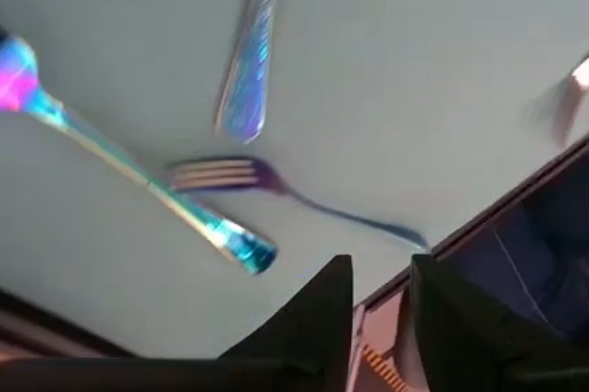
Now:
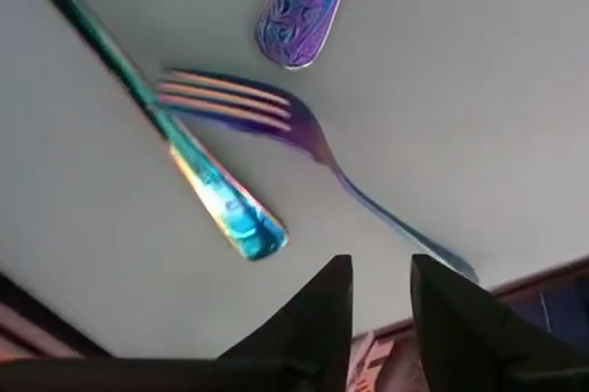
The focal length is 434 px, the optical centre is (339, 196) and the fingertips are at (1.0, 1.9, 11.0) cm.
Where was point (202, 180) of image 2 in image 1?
[208, 229]
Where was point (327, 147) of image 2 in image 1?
[287, 183]
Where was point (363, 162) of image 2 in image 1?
[317, 184]
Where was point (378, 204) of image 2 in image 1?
[334, 210]
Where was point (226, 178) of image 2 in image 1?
[224, 222]
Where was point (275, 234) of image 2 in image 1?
[268, 250]
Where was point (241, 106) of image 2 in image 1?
[223, 175]
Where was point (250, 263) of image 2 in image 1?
[255, 276]
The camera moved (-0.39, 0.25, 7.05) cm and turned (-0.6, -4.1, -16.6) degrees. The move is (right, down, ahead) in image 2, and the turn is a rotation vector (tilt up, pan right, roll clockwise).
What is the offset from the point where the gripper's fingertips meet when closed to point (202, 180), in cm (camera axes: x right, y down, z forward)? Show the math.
In image 1: (208, 229)
Lens distortion: small
Corrected for the turn = (208, 229) rotated by (0.6, 4.1, 16.6) degrees = (238, 190)
Shift in x = 238 - 202 = 36 px
Pixels from centre = 238 - 339 = -101 px
Depth = (focal length · move right - pixels from centre · move ahead) / shift = (434 · (-0.39) - (-101) · 7.05) / 36 = (-169.26 - (-712.05)) / 36 = 542.79 / 36 = 15.1 cm
Right of the camera = (x - centre x) · depth / focal length = (202 - 339) · 15.1 / 434 = -4.8 cm
Down from the camera = (y - centre y) · depth / focal length = (180 - 196) · 15.1 / 434 = -0.6 cm
From the fingertips = (right, down, depth) - fingertips = (-4.8, -0.6, 15.1) - (1.0, 1.9, 11.0) = (-5.8, -2.5, 4.1) cm
Would the fingertips close on that exact spot? no
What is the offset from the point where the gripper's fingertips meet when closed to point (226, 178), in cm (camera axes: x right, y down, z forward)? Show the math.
In image 1: (224, 222)
Lens distortion: small
Corrected for the turn = (224, 222) rotated by (0.6, 4.1, 16.6) degrees = (254, 188)
Shift in x = 254 - 226 = 28 px
Pixels from centre = 254 - 339 = -85 px
Depth = (focal length · move right - pixels from centre · move ahead) / shift = (434 · (-0.39) - (-85) · 7.05) / 28 = (-169.26 - (-599.25)) / 28 = 429.99 / 28 = 15.4 cm
Right of the camera = (x - centre x) · depth / focal length = (226 - 339) · 15.4 / 434 = -4.0 cm
Down from the camera = (y - centre y) · depth / focal length = (178 - 196) · 15.4 / 434 = -0.6 cm
From the fingertips = (right, down, depth) - fingertips = (-4.0, -0.6, 15.4) - (1.0, 1.9, 11.0) = (-5.0, -2.5, 4.4) cm
Would the fingertips close on that exact spot? no
